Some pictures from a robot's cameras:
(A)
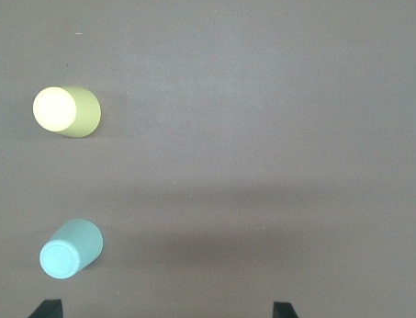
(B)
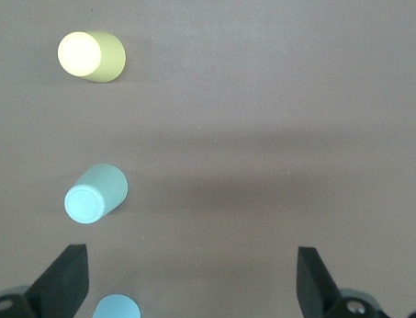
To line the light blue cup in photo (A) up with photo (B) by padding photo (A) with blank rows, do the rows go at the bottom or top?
Bottom.
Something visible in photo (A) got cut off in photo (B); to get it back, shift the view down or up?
Up.
